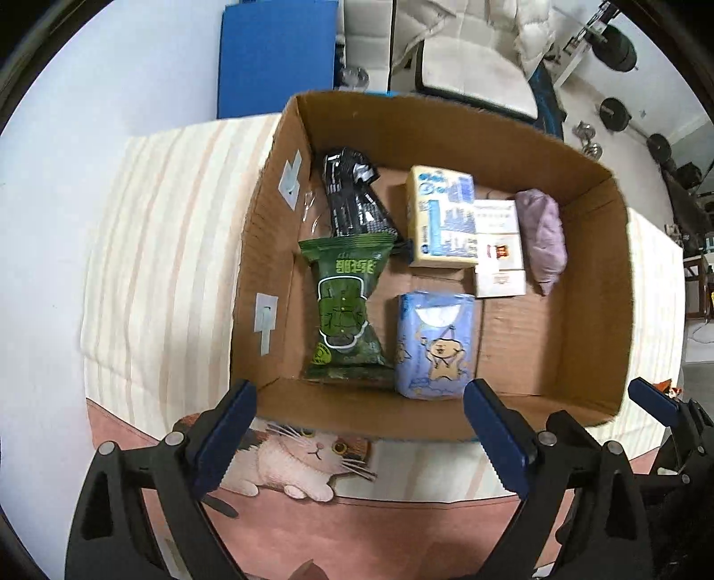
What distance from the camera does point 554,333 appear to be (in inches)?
10.26

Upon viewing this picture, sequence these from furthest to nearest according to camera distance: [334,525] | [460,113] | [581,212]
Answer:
[334,525] > [581,212] > [460,113]

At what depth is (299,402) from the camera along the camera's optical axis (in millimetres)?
197

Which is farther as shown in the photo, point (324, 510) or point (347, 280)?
point (324, 510)

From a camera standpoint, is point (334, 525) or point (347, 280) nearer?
point (347, 280)

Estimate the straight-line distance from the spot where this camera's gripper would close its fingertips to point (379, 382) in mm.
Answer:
122

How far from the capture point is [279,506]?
0.262 metres

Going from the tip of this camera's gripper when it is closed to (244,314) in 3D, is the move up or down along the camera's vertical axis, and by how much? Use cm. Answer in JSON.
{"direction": "up", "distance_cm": 2.7}

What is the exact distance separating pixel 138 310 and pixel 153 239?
9.6cm

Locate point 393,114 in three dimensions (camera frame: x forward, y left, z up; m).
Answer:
(0.191, -0.029, 0.159)

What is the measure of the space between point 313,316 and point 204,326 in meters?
0.131

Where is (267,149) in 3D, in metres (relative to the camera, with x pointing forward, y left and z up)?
(0.285, 0.113, 0.189)

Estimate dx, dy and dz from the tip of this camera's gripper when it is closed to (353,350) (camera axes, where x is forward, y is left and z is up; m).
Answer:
(0.092, 0.005, -0.003)

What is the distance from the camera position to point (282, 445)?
0.870 ft

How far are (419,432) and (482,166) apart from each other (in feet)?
0.834

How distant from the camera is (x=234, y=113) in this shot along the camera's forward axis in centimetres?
50.8

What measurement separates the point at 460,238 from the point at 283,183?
6.26 inches

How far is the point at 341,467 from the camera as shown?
26.4 cm

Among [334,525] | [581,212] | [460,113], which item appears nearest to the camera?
[460,113]

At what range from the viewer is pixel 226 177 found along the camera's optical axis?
283 millimetres

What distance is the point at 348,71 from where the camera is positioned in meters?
0.590

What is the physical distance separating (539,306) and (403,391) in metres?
0.186

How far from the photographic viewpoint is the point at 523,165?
0.710ft

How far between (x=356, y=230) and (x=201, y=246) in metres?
0.185

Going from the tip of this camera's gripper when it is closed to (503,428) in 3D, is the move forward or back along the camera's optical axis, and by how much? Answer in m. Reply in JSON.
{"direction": "back", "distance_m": 0.056}

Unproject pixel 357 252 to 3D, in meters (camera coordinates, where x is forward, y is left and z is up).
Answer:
(0.228, 0.002, 0.043)
